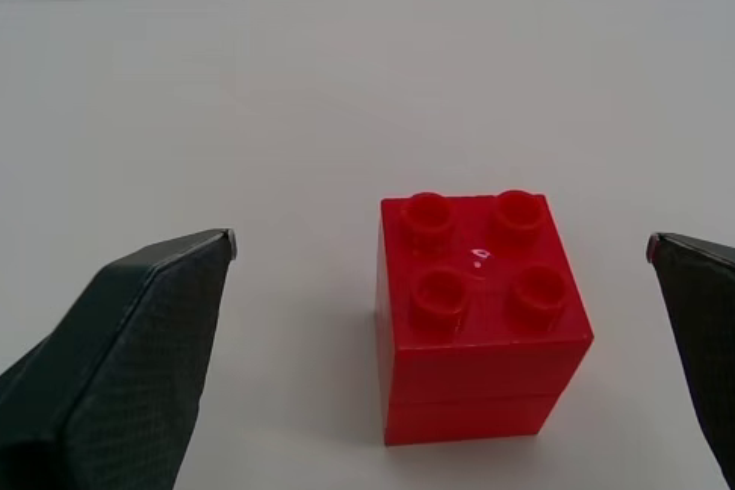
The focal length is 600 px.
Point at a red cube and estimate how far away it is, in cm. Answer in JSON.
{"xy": [481, 315], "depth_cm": 10.0}
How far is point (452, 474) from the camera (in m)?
0.12
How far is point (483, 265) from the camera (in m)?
0.11
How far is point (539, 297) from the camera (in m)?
0.10
